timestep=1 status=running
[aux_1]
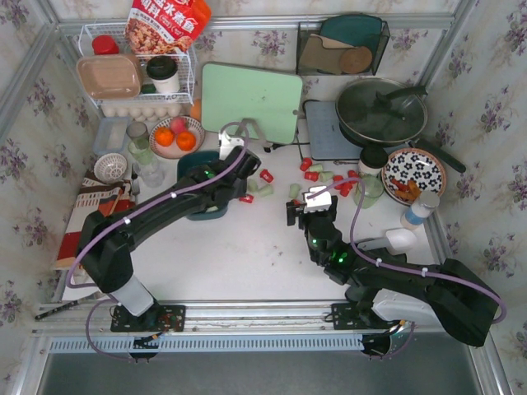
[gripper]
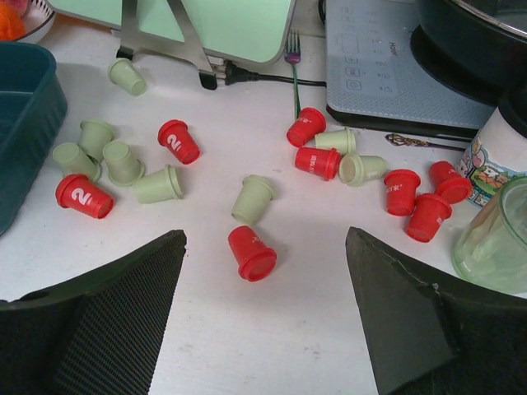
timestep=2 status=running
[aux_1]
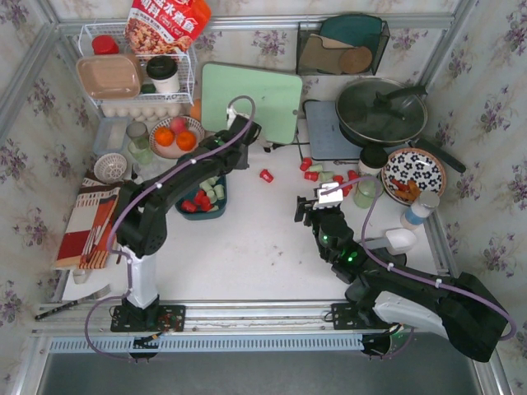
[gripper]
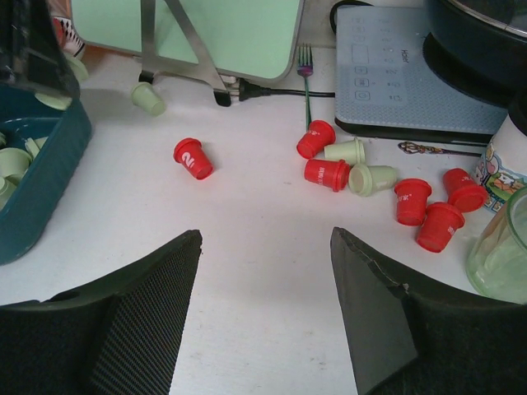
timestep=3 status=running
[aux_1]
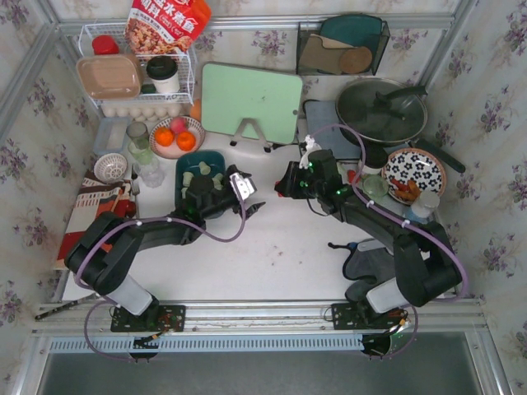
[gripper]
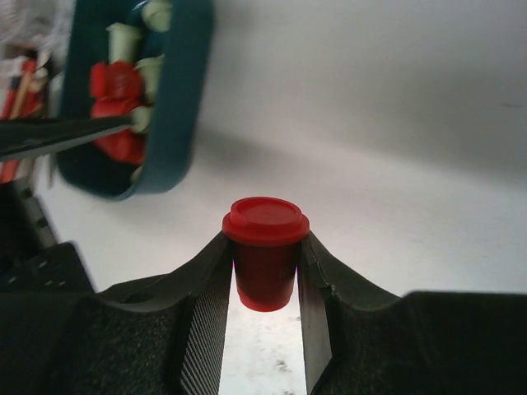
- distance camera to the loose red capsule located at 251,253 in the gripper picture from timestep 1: 271 mm
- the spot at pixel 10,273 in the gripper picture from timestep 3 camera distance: 172 mm
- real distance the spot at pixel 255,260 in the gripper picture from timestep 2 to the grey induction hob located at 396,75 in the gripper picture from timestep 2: 290 mm
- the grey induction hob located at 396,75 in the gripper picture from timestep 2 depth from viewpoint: 405 mm
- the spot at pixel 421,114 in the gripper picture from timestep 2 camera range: 363 mm
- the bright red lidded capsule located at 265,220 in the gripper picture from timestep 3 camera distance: 131 mm
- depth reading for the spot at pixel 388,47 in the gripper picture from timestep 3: 240 mm
